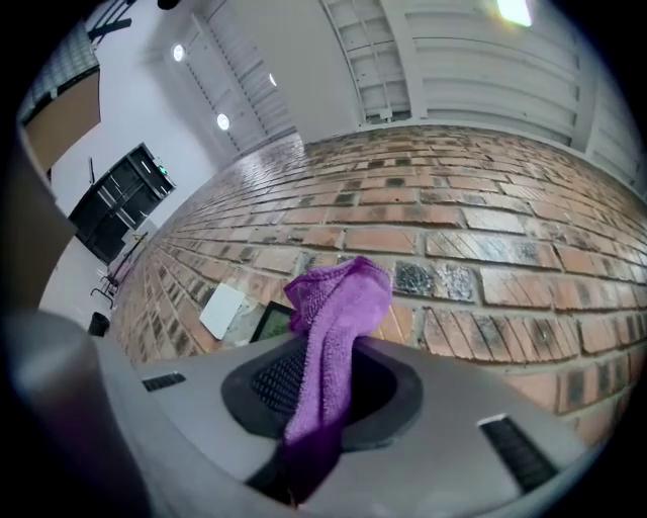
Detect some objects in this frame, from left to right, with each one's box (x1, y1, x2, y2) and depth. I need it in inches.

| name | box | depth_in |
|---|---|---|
| white rectangular plate | [199, 283, 246, 339] | 9.8 |
| black framed panel | [250, 301, 294, 343] | 7.3 |

